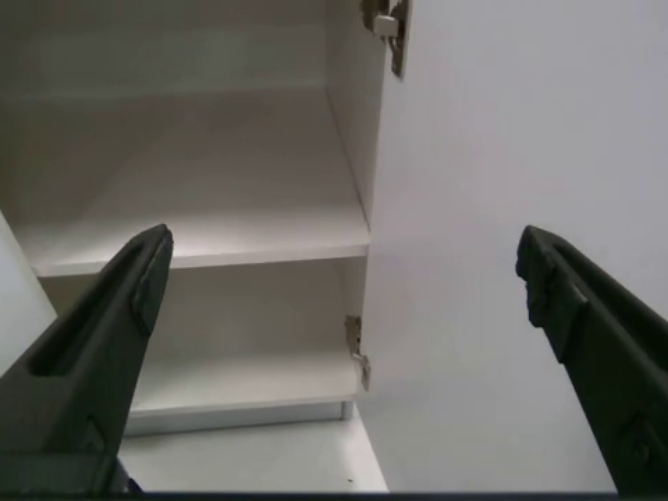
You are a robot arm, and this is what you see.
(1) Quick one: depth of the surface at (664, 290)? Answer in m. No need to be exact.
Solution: 0.16 m
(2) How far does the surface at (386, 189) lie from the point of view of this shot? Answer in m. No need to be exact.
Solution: 0.41 m
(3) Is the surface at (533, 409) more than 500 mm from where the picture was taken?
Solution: no
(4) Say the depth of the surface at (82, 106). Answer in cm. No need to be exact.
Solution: 75 cm
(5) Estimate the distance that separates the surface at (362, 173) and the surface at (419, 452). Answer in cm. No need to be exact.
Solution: 29 cm
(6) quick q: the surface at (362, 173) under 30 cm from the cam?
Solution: no
